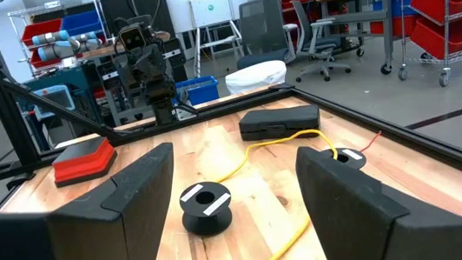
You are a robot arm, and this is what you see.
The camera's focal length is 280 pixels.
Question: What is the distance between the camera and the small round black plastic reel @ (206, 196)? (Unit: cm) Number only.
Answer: 37.9

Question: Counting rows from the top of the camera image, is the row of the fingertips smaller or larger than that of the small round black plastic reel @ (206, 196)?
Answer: smaller

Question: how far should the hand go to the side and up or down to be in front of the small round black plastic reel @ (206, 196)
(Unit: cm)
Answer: left: 1.8 and down: 18.9

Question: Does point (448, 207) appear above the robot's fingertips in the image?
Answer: no

